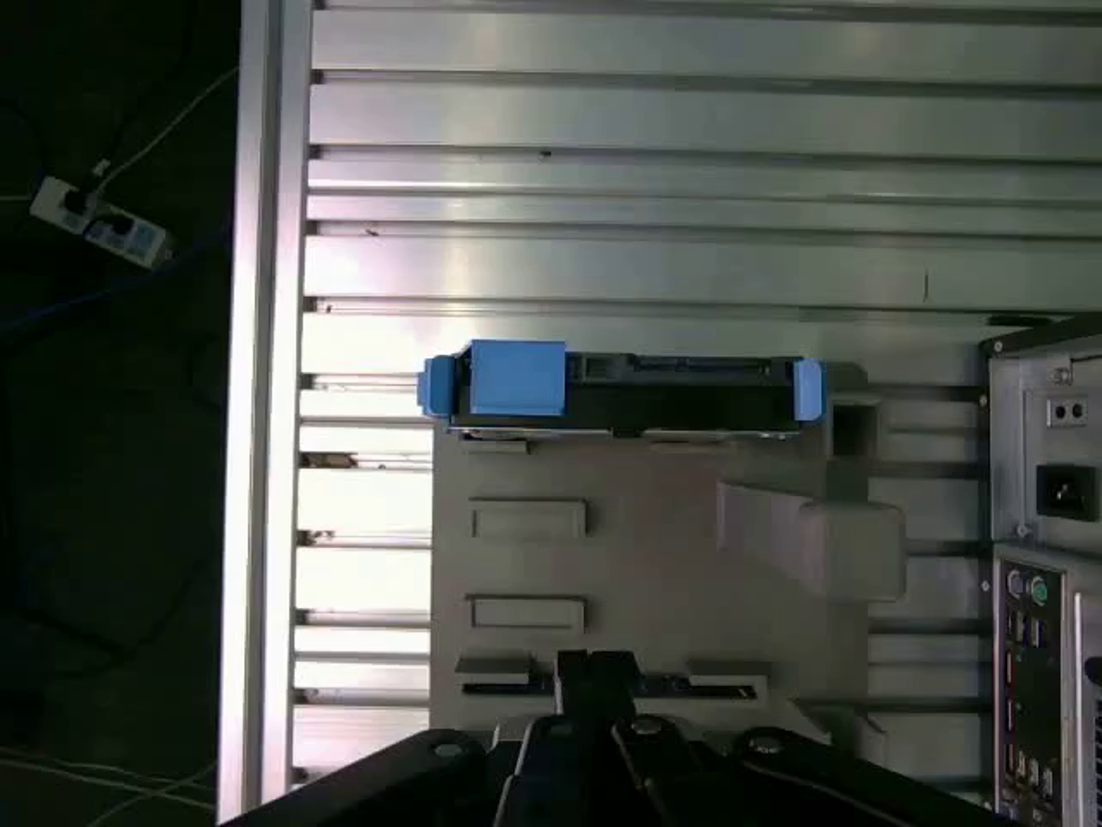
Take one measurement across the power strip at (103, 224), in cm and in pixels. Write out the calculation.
Physical size ~ 25.0 cm
Edges: (37, 193), (170, 256)
Size in the image = sqrt((170 - 37)**2 + (256 - 193)**2) = 147 px
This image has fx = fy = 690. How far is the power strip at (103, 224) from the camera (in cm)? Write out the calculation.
Distance = focal length * physical size / size in the image = 690 * 25.0 / 147 = 117.3 cm
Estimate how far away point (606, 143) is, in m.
0.354
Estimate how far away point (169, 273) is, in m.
1.164
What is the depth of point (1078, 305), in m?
0.352
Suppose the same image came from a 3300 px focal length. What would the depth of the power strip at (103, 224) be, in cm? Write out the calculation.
Distance = focal length * physical size / size in the image = 3300 * 25.0 / 147 = 561.2 cm
